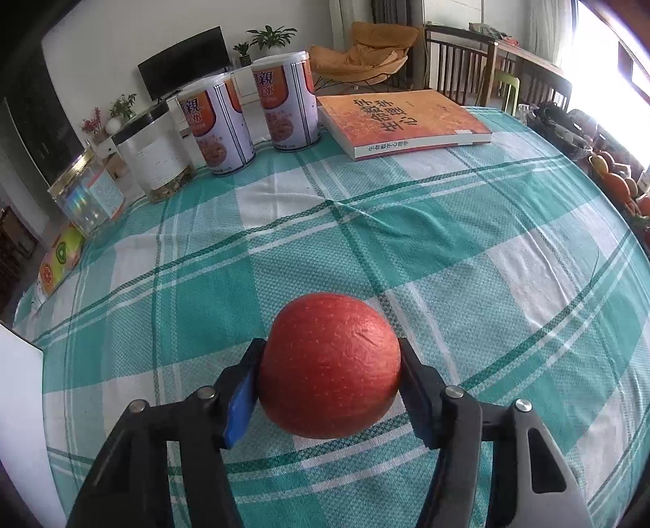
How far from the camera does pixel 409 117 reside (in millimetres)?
248

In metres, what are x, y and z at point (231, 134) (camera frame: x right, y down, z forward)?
(-0.107, -0.158, 0.226)

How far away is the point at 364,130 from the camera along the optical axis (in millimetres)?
235

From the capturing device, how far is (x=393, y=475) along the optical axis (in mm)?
102

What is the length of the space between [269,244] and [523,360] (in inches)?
8.09

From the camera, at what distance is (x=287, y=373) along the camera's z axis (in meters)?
0.084

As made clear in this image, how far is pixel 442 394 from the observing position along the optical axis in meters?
0.074

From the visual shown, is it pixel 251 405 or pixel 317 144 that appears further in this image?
pixel 317 144

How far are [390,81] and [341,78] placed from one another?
29.40 inches

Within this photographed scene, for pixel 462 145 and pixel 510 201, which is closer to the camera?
pixel 510 201

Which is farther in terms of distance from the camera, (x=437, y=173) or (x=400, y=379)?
(x=437, y=173)

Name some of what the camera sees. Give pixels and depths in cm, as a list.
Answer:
- green checked tablecloth (447,252): 17.0 cm

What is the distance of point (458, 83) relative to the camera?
1201 mm

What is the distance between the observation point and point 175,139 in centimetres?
22.5

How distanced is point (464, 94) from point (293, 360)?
6.589ft

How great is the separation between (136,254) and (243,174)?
0.501 feet

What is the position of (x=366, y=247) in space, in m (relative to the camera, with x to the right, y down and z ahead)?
(0.028, -0.023, 0.181)

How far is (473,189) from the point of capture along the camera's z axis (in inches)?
8.03
